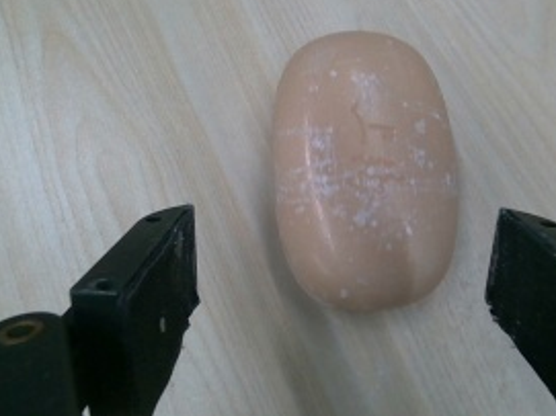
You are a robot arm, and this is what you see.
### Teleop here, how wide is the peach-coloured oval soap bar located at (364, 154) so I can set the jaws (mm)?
Roughly 56 mm.

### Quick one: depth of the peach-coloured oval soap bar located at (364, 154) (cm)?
Roughly 13.2 cm.

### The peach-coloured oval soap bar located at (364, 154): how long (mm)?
Roughly 87 mm.

